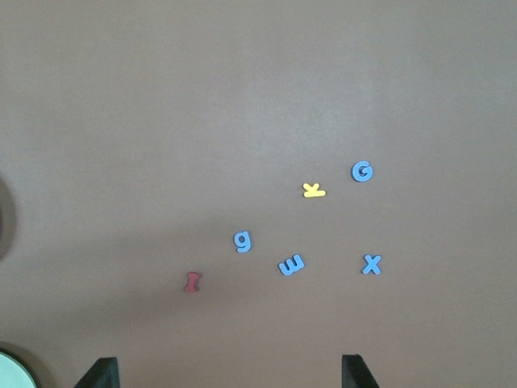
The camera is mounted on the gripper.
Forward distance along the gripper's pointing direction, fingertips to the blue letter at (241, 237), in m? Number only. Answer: 0.440
